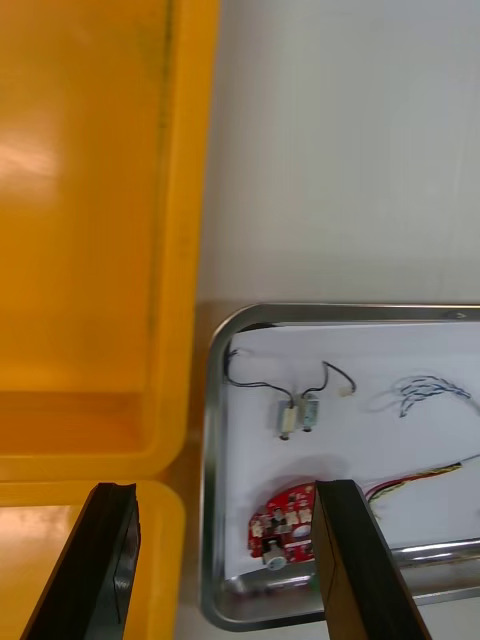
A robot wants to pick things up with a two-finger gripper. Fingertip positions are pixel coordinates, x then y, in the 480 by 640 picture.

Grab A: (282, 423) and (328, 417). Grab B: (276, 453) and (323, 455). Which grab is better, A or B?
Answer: A

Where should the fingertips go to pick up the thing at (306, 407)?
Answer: [[286, 410], [327, 407]]

